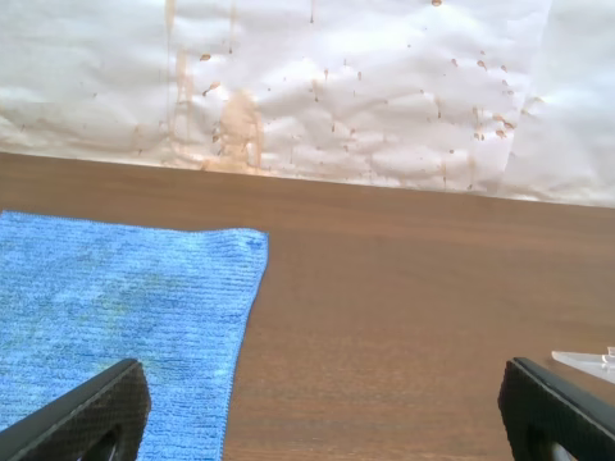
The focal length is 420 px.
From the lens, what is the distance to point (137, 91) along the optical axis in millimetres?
588

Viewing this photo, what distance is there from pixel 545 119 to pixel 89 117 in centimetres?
65.6

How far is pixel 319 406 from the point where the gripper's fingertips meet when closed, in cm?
21.1

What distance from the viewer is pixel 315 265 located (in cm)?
43.6

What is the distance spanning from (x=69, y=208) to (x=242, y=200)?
20.6cm

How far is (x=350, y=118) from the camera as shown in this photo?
0.59 m

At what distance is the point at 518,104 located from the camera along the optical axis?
1.878 feet

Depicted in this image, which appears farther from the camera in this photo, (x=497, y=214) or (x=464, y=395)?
(x=497, y=214)

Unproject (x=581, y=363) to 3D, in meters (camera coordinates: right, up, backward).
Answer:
(0.228, -0.111, -0.340)

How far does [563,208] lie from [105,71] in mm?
690

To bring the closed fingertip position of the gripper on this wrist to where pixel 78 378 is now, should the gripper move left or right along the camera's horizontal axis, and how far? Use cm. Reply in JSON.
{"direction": "left", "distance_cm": 16.2}

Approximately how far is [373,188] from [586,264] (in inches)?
11.29

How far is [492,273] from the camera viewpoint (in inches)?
17.72

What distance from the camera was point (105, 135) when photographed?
2.031ft

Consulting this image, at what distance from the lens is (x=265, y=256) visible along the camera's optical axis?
43.5 centimetres

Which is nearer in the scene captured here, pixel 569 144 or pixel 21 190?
pixel 21 190

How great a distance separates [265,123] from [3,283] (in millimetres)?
372

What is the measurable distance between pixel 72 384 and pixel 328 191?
40.0 centimetres

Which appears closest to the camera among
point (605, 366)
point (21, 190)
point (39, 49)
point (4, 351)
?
point (4, 351)

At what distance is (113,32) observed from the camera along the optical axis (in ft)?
1.82

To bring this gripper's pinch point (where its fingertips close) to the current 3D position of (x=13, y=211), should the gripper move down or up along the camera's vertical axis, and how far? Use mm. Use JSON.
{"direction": "up", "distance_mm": 57}

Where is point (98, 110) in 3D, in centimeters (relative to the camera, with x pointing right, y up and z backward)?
(-30.3, 17.3, -60.2)

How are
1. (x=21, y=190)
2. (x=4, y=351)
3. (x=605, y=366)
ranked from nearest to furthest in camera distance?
(x=4, y=351) < (x=605, y=366) < (x=21, y=190)

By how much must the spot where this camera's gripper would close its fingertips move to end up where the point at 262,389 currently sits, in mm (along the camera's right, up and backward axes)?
(-34, -78, -200)

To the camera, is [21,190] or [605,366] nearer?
[605,366]

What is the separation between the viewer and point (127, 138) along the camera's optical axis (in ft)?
2.03

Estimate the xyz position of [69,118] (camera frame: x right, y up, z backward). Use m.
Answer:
(-0.348, 0.164, -0.611)
